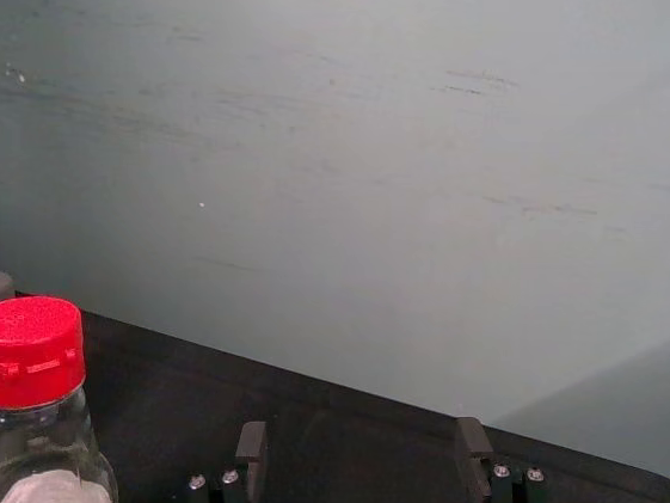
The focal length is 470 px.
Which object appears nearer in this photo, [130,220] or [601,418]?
[601,418]

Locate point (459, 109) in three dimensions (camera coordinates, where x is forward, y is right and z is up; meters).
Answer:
(0.609, 0.160, 0.183)

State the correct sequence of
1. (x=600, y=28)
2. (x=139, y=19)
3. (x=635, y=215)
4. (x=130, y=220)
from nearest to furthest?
(x=600, y=28)
(x=635, y=215)
(x=139, y=19)
(x=130, y=220)

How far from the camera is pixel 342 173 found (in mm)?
671

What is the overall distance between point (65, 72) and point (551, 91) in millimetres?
700

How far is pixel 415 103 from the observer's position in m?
0.619

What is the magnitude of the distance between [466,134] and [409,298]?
9.74 inches

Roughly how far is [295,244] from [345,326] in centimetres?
15.4

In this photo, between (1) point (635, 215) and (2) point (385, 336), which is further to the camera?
(2) point (385, 336)

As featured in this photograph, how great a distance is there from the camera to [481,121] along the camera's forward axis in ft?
1.995

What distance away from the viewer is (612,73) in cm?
56.0

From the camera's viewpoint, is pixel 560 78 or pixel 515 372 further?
pixel 515 372

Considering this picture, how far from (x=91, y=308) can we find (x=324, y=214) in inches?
19.13

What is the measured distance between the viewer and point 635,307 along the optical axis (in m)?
0.635

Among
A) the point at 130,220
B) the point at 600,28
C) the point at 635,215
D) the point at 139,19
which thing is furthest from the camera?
the point at 130,220

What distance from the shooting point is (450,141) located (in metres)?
0.624

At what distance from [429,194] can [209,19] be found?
38.5 centimetres

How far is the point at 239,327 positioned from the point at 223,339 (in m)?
0.041

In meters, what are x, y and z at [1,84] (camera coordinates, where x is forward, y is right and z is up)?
(0.751, -0.538, 0.270)

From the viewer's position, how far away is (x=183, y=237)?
763 mm

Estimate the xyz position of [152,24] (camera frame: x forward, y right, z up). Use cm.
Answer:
(66.5, -25.9, 32.2)

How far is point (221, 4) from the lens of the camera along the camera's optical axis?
635 mm

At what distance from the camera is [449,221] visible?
65.7cm
